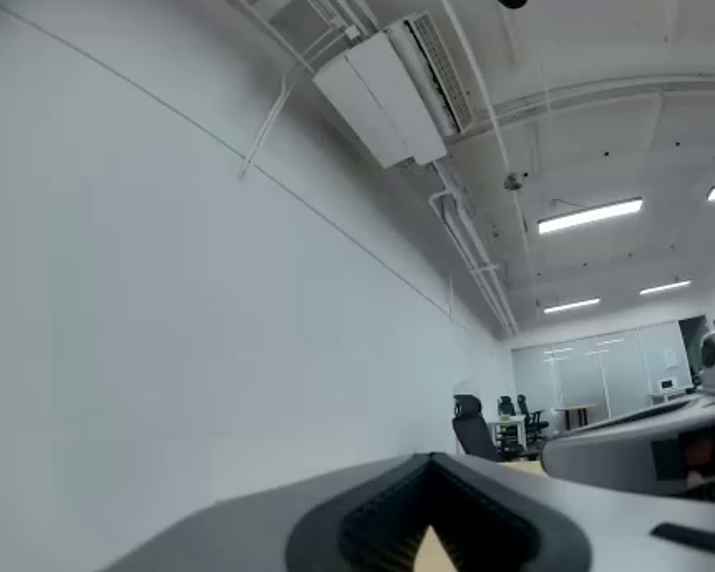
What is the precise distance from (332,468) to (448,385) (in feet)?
5.15

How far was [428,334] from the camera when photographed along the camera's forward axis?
2102 mm

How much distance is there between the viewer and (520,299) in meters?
4.67

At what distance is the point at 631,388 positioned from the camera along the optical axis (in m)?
2.68

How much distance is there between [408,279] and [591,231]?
10.891 feet

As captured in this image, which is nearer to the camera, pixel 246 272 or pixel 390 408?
pixel 246 272

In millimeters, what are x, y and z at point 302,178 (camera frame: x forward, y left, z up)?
(1384, 308, 585)

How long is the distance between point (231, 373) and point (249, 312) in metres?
0.24

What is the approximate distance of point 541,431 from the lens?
348.8cm

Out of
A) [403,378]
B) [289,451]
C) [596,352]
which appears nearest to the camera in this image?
[289,451]

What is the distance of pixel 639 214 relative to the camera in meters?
2.25

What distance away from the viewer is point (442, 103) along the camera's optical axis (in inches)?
54.56

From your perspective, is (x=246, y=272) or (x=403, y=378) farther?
(x=403, y=378)

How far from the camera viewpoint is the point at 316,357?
1127 millimetres

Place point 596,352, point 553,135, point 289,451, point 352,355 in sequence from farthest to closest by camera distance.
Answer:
1. point 596,352
2. point 553,135
3. point 352,355
4. point 289,451

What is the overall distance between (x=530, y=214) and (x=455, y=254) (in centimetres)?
116.7

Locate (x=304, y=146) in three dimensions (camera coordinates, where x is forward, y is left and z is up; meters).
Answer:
(1.464, 0.334, 0.818)

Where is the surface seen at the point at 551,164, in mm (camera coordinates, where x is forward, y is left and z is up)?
(2138, -1987, 1442)

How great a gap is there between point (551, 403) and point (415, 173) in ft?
16.01

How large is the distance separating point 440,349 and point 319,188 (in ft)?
5.57

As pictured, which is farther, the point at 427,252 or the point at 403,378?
the point at 427,252

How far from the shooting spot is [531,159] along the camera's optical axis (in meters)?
2.16

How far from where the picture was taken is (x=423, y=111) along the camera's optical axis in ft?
4.64
